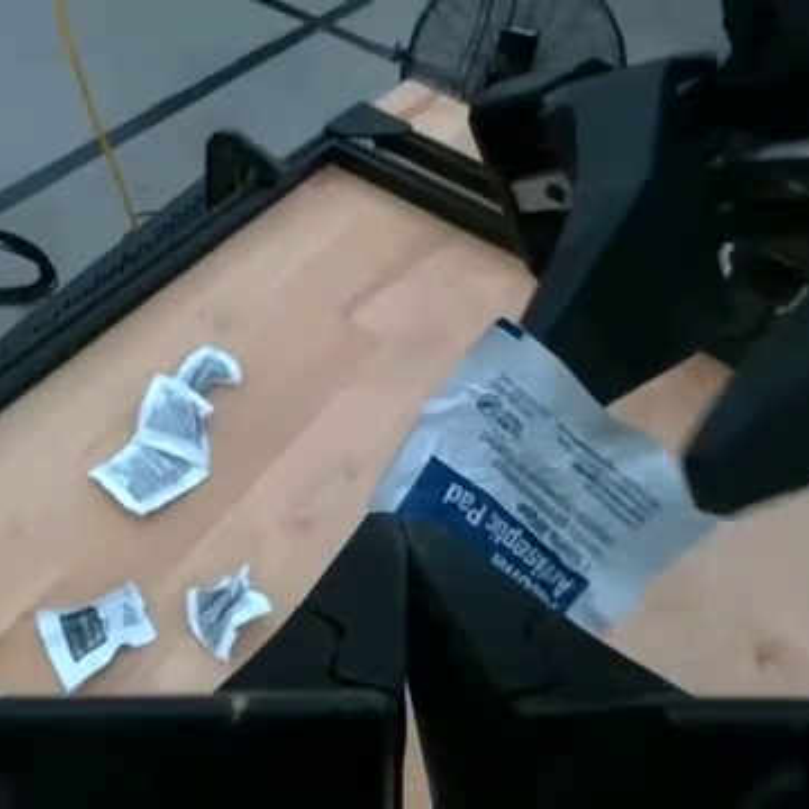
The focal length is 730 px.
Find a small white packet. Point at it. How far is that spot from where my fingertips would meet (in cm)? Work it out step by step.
Where the fingertips would meet: at (394, 538), depth: about 11.0 cm
Small white packet: at (93, 630), depth: about 37.8 cm
Forward = object depth - fingertip depth = 37.8 - 11.0 = 26.8 cm
Right of the fingertips: about -13.2 cm
Down from the fingertips: about 9.5 cm
Distance = sqrt(forward^2 + right^2 + down^2) = sqrt(26.8^2 + (-13.2)^2 + 9.5^2) = 31.3 cm
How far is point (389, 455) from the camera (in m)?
0.47
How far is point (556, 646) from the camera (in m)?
0.07
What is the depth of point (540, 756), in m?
0.05
